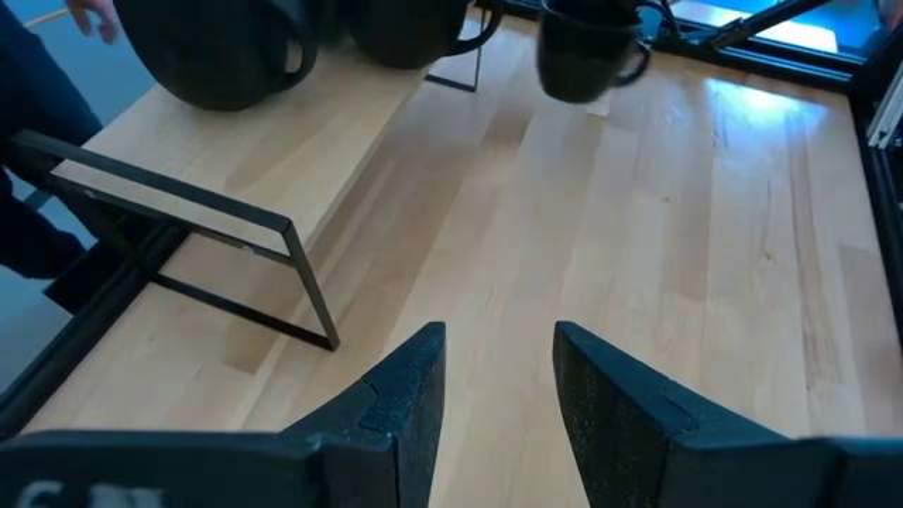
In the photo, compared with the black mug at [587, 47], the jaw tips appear lower.
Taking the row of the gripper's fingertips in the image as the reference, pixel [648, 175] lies above it.
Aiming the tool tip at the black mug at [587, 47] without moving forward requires 115 mm right and 97 mm up.
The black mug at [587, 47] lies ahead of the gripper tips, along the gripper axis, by 381 mm.
